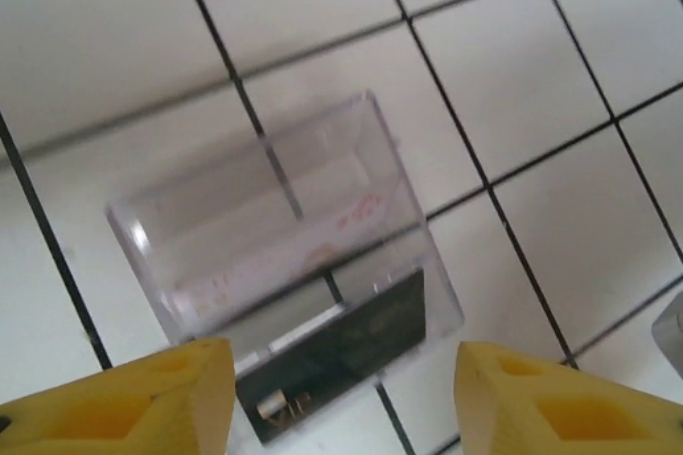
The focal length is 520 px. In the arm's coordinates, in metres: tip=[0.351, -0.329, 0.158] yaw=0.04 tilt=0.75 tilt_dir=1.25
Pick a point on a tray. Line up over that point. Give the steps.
Tray: pixel (260, 212)
Going straight down, the gripper lands at: (239, 325)
Error right in the image ≈ 0.008 m
Error up in the image ≈ 0.050 m
Image right, in the arm's axes = (cos(yaw), sin(yaw)) = (cos(0.04), sin(0.04)) = (0.999, 0.040)
Image up, in the arm's axes = (-sin(yaw), cos(yaw)) = (-0.040, 0.999)
Move = error right · image right + error up · image up = 0.008 · (0.999, 0.040) + 0.050 · (-0.040, 0.999) = (0.006, 0.050) m
Goal = tip + move = (0.351, -0.329) + (0.006, 0.050) = (0.357, -0.279) m
Distance to move = √(0.006² + 0.050²) = 0.050 m
Lined up already (within 0.02 m)? 0.050 ≥ 0.02, so no
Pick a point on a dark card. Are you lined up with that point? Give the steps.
Dark card: pixel (353, 344)
Going straight down, the gripper lands at: (239, 325)
Error right in the image ≈ 0.042 m
Error up in the image ≈ -0.007 m
Image right, in the arm's axes = (cos(yaw), sin(yaw)) = (cos(0.04), sin(0.04)) = (0.999, 0.040)
Image up, in the arm's axes = (-sin(yaw), cos(yaw)) = (-0.040, 0.999)
Move = error right · image right + error up · image up = 0.042 · (0.999, 0.040) + (-0.007) · (-0.040, 0.999) = (0.042, -0.005) m
Goal = tip + move = (0.351, -0.329) + (0.042, -0.005) = (0.393, -0.334) m
Distance to move = √(0.042² + (-0.005)²) = 0.042 m
Lined up (within 0.02 m)? 0.042 ≥ 0.02, so no
